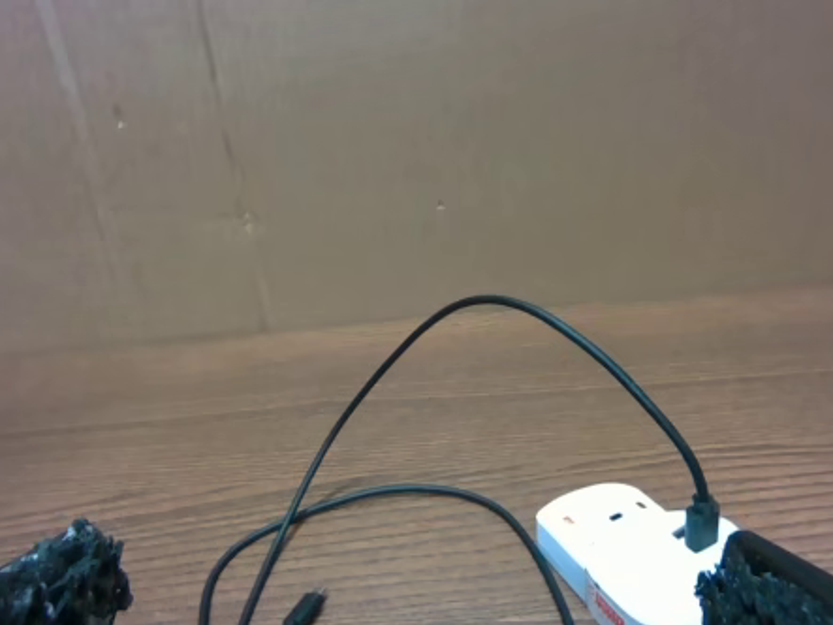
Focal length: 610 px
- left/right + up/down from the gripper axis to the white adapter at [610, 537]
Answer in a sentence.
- The gripper should go 3 inches to the right and 5 inches down.
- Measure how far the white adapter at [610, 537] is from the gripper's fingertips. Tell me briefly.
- Around 9 inches, I'd say.
